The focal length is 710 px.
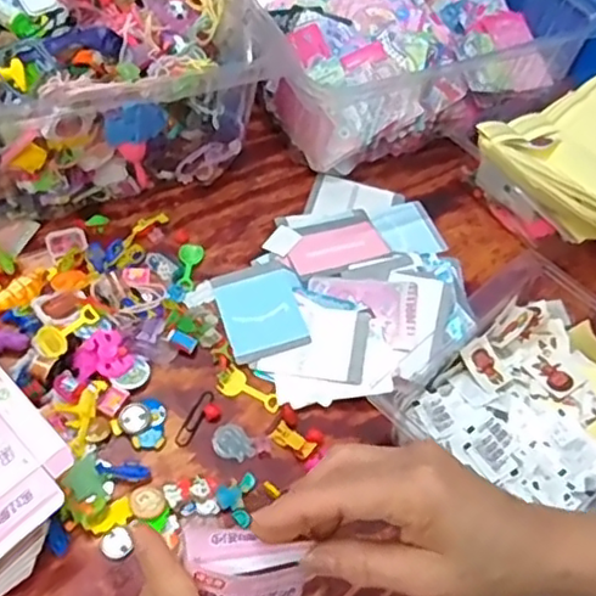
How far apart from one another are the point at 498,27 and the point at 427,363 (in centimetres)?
38.9

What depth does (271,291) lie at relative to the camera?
1.952ft

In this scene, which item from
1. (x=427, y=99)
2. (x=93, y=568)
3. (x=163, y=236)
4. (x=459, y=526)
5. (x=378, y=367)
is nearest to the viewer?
(x=459, y=526)

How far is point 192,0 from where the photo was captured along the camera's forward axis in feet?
2.098

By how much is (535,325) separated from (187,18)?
15.74 inches

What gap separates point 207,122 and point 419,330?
251mm

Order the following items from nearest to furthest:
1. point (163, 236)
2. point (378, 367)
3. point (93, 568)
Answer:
point (93, 568) < point (378, 367) < point (163, 236)

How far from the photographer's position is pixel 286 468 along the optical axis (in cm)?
51.2

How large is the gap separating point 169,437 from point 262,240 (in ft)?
0.670

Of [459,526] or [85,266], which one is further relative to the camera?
[85,266]

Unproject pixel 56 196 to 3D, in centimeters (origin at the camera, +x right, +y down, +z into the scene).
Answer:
(-20.6, -8.7, 58.8)

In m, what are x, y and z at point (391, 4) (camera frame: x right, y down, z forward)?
(0.091, -0.292, 0.699)

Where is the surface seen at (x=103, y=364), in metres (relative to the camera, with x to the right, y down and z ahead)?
(-0.148, 0.050, 0.531)

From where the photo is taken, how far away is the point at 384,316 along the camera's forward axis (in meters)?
0.575

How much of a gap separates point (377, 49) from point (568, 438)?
38.8cm

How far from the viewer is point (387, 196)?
0.686 m

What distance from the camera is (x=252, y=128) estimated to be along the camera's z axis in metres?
0.724

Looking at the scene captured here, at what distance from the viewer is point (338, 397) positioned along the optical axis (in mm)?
541

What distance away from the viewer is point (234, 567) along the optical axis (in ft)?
1.145

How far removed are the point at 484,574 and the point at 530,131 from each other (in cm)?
46.6

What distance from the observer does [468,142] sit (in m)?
0.665

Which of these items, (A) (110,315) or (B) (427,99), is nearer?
(A) (110,315)

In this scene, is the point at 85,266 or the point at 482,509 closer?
the point at 482,509
